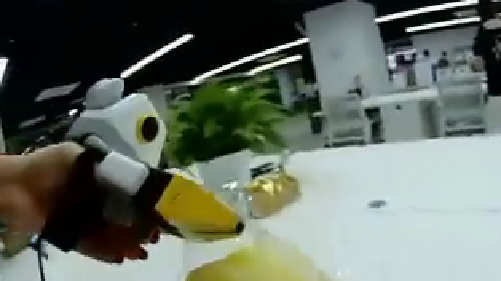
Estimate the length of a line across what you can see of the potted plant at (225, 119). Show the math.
Physical size ≈ 26.1 cm
Edges: (225, 85), (225, 182)
Size in the image = 182 − 85 = 97 px
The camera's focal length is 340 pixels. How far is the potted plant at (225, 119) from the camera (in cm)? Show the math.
Distance from the camera = focal length × physical size ÷ size in the image = 340 × 26.1 ÷ 97 = 91.5 cm
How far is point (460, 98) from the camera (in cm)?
275.5
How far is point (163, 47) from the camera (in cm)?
480.7
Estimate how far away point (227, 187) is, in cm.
89.7
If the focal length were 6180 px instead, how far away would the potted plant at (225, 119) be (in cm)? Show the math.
Distance from the camera = focal length × physical size ÷ size in the image = 6180 × 26.1 ÷ 97 = 1662.9 cm
